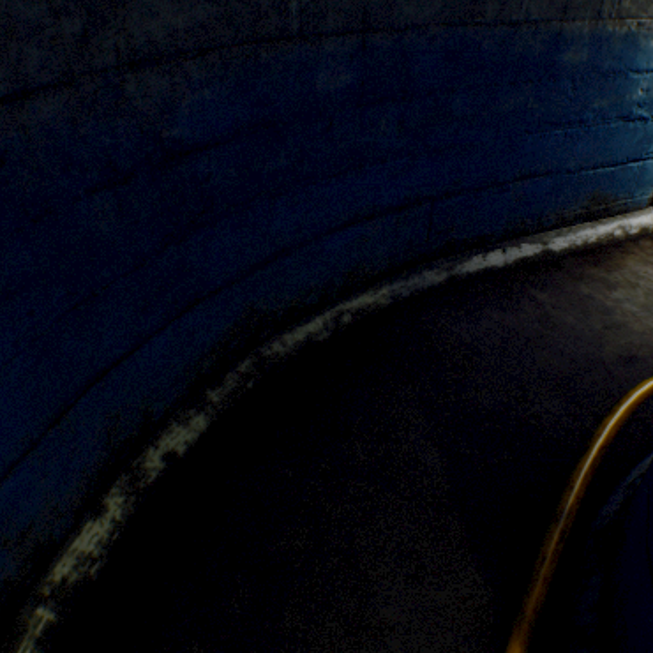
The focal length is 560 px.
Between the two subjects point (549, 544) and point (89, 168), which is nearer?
point (89, 168)

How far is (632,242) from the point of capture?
407 cm

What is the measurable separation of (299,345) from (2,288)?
1.65 meters

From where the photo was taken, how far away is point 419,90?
2.73 m

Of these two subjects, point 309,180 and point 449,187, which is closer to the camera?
point 309,180

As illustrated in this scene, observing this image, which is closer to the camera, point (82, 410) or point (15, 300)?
point (15, 300)

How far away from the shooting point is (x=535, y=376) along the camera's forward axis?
2.95 meters

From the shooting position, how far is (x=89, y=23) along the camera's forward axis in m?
1.55

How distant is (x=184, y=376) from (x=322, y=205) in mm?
1013

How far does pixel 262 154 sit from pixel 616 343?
227 cm

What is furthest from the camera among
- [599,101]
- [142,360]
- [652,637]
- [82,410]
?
[599,101]

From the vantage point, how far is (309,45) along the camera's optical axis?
2236 mm

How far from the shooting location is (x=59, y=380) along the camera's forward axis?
1904 millimetres

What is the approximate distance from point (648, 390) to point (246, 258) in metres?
2.10

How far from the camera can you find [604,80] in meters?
3.24

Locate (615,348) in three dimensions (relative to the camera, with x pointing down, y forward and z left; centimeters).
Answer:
(12, 312, -166)

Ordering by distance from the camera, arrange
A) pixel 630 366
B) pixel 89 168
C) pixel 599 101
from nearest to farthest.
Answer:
pixel 89 168 → pixel 630 366 → pixel 599 101

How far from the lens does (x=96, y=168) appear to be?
5.77 ft

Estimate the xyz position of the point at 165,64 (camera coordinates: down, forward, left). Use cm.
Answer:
(-87, 183, 53)

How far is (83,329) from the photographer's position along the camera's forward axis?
195 cm

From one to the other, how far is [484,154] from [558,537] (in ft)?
6.84

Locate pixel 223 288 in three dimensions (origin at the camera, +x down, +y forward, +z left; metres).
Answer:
(-0.18, 2.54, 0.44)

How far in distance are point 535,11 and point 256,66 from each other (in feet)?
5.56
